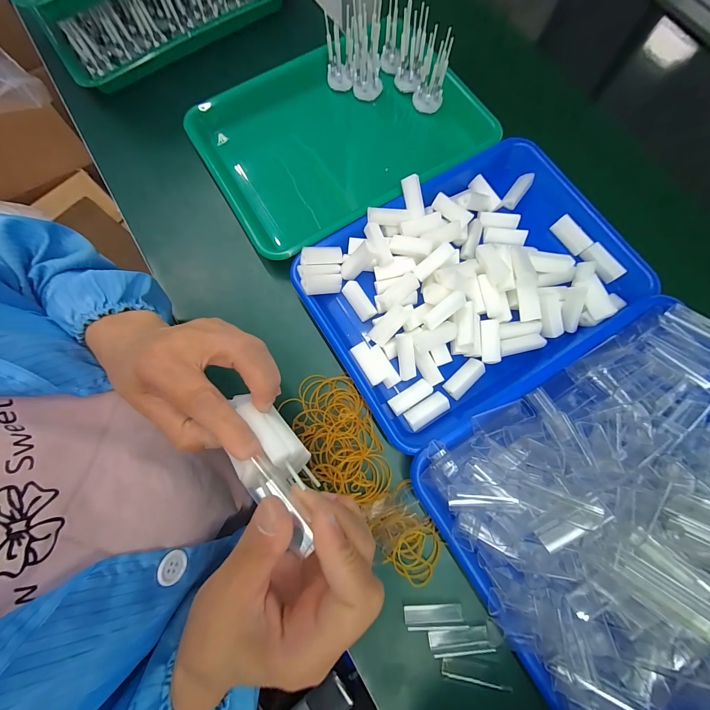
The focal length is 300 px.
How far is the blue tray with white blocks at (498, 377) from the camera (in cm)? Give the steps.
Edge pixels: (340, 364), (593, 206)
Real size ≈ 32.7 cm
Size in the image = √((593 − 340)² + (364 − 206)²) = 298 px
Distance = focal length × real size ÷ size in the image = 300 × 32.7 ÷ 298 = 32.9 cm
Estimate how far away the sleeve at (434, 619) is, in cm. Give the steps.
Edge pixels: (404, 619), (463, 615)
Real size ≈ 5.3 cm
Size in the image = √((463 − 404)² + (619 − 615)²) = 59 px
Distance = focal length × real size ÷ size in the image = 300 × 5.3 ÷ 59 = 26.9 cm
